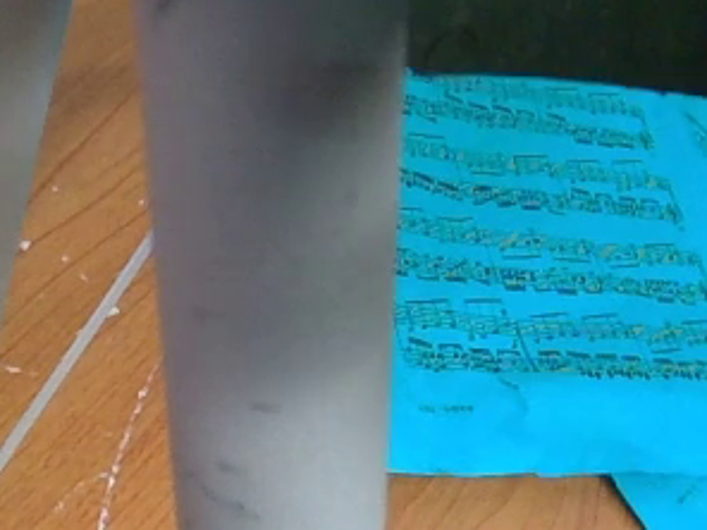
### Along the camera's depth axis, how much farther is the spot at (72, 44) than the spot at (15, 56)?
Approximately 25.7cm.

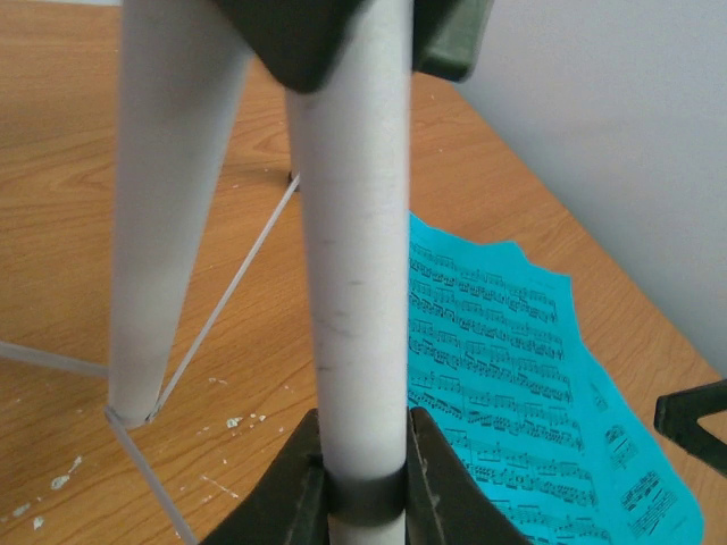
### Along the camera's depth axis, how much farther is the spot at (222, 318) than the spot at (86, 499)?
Approximately 7.8cm.

